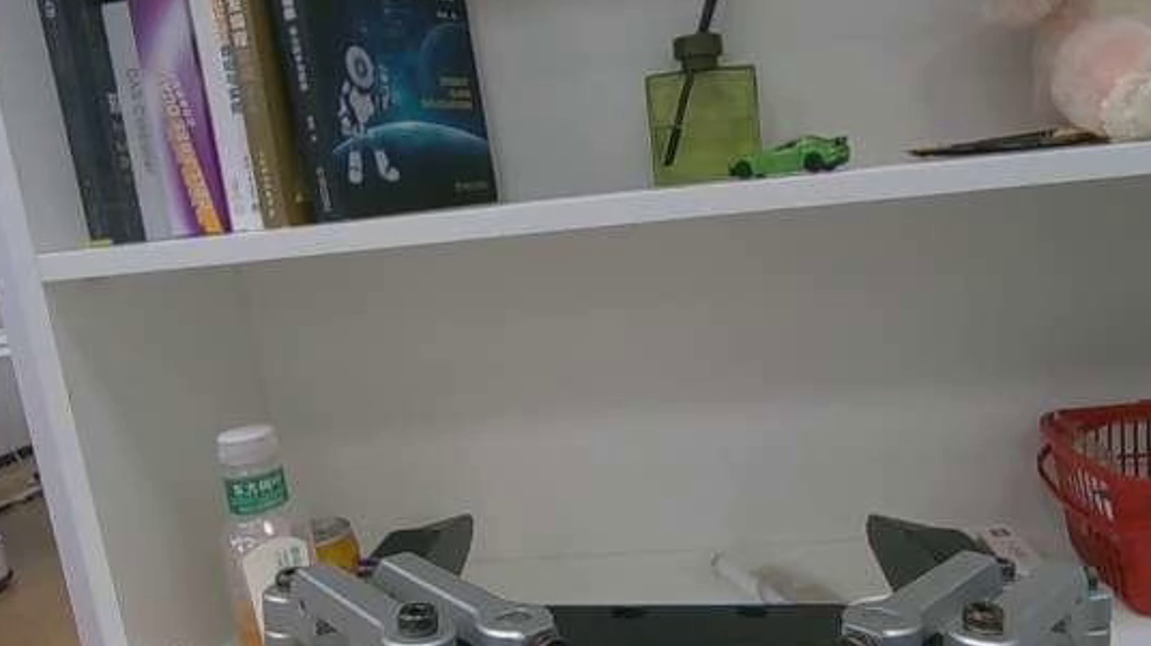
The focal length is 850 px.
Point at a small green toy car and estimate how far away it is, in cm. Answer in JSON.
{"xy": [808, 153], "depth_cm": 52.1}
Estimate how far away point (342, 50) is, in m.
0.577
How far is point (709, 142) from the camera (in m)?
0.683
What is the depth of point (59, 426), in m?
0.550
